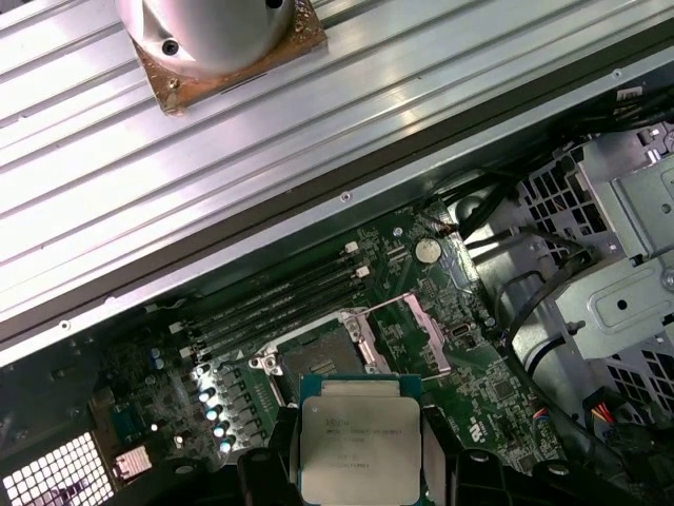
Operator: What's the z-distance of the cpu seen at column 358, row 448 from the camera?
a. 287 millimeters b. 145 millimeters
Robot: b. 145 millimeters
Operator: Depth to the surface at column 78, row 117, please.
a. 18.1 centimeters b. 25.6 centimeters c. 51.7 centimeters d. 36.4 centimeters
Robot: d. 36.4 centimeters
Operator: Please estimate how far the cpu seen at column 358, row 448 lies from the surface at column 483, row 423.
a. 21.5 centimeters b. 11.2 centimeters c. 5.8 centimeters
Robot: a. 21.5 centimeters
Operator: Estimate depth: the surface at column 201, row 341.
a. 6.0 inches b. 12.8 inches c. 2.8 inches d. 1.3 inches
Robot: b. 12.8 inches
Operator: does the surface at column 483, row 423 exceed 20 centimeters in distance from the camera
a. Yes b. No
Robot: a. Yes
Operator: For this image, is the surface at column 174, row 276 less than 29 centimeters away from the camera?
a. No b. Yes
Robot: b. Yes
